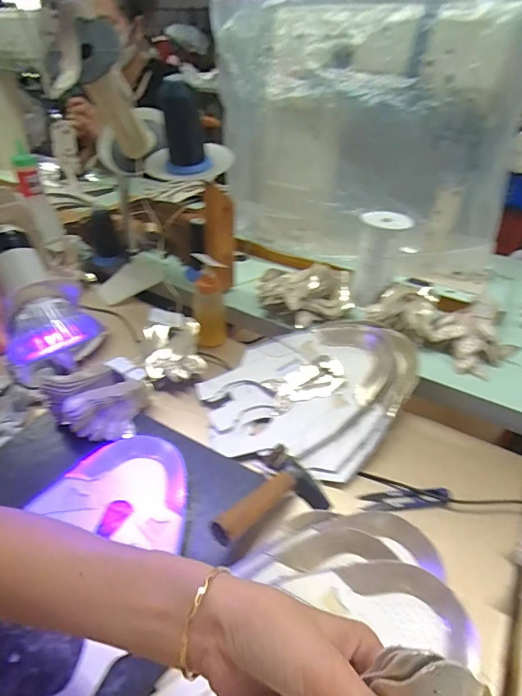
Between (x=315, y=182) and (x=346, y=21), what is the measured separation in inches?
10.45

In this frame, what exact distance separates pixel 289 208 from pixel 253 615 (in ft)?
2.544

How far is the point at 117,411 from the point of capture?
506mm

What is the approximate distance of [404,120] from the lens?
667 millimetres

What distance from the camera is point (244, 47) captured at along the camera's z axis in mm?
825

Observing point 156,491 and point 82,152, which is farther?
point 82,152

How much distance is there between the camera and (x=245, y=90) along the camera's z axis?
79.2 centimetres

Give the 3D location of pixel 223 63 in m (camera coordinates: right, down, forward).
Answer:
(-0.079, -0.600, 0.851)

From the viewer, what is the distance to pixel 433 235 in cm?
77.1

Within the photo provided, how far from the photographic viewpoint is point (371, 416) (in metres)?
0.508

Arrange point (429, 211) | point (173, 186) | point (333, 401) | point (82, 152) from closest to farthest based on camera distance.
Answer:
point (333, 401)
point (429, 211)
point (173, 186)
point (82, 152)

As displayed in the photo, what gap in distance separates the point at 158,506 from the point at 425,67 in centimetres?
76.4

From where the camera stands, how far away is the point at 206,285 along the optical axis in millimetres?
619

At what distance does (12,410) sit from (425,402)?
0.570m

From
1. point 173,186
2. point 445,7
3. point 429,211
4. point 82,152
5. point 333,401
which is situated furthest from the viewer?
point 82,152

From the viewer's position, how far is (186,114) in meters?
0.534

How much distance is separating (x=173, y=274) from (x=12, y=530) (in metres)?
0.643

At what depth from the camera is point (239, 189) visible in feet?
3.019

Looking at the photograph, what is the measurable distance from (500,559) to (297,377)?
0.303m

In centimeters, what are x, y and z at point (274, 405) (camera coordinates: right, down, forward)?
(1.8, 7.8, 54.4)

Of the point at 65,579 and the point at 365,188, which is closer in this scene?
the point at 65,579

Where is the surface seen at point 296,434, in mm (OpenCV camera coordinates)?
(44, 108, 508)

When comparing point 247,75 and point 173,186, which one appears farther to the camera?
point 173,186
